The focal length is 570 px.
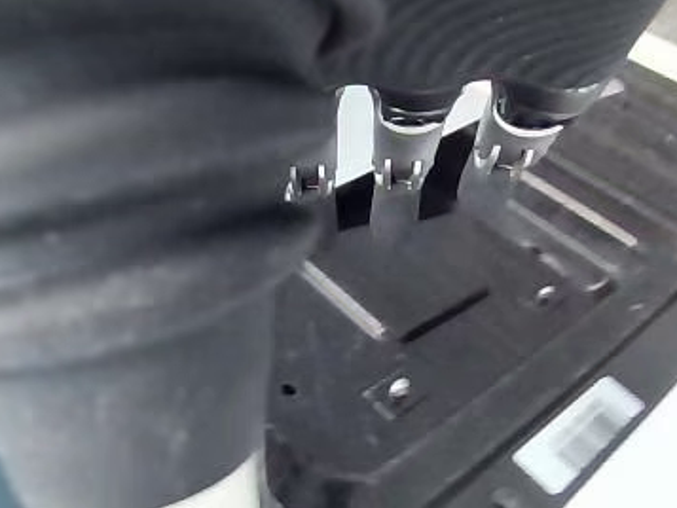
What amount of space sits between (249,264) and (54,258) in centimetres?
1.9

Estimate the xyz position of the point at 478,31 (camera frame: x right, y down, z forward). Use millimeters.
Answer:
(16, -26, 75)

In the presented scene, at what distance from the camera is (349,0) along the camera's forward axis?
2.39 inches

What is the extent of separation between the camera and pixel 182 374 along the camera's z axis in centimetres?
5.7

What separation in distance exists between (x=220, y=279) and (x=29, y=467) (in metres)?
0.030

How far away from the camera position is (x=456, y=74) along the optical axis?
0.271 ft

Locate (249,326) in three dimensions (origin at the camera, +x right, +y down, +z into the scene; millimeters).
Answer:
(-10, 8, 61)

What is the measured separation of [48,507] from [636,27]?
92mm

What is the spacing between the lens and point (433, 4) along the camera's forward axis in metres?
0.068

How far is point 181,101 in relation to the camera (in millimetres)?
51

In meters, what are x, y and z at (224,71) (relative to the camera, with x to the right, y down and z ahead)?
(-0.011, -0.017, 0.055)

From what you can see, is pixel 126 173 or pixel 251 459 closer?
pixel 126 173

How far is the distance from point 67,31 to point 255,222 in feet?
0.078

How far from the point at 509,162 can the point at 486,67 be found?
4.12 inches

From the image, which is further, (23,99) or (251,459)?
(251,459)

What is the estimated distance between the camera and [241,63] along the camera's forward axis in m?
0.056

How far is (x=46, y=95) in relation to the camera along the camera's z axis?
0.149ft

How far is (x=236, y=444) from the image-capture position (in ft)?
0.213

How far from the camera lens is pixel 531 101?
13.6 cm

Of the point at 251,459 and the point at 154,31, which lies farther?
the point at 251,459

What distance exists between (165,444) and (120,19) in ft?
0.133
